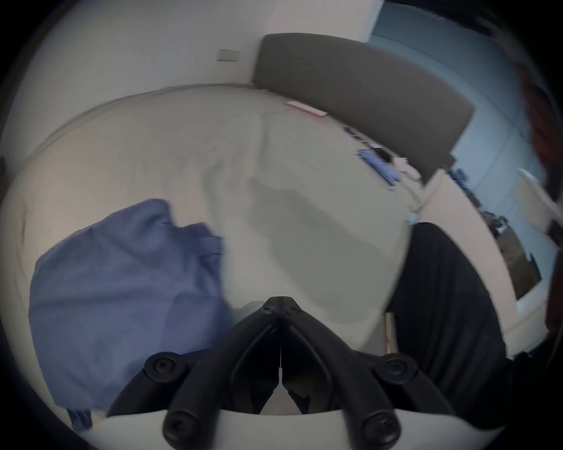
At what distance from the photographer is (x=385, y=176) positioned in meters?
0.416

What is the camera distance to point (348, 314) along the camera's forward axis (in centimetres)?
15.4

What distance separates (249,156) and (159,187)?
0.545 feet

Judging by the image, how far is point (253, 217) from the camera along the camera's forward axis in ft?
0.660

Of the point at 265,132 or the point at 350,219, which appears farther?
the point at 265,132

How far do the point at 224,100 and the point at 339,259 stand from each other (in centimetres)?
72.8

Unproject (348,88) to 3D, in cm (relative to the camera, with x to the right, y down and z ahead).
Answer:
(34.7, -71.4, 63.0)

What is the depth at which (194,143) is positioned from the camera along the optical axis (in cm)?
27.6

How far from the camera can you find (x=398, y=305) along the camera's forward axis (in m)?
0.173

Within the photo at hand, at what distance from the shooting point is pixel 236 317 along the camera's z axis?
0.128 meters

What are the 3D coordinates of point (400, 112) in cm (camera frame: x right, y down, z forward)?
(54.7, -52.0, 52.1)

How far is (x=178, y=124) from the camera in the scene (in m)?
0.321

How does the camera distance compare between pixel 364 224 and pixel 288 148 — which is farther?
pixel 288 148

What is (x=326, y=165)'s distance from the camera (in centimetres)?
33.8

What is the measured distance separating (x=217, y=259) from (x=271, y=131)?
1.208ft

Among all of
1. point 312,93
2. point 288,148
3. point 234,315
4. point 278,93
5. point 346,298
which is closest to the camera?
point 234,315

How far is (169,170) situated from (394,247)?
1.267ft

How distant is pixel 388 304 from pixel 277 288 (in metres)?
0.148

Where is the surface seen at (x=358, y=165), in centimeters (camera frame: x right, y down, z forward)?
(20.4, -15.9, 39.7)

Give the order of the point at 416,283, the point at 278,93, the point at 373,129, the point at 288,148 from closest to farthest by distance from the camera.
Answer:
the point at 416,283
the point at 288,148
the point at 373,129
the point at 278,93

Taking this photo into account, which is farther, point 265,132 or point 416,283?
point 265,132

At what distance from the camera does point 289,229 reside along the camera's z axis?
0.669 ft

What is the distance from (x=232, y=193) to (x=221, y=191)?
1.7 cm
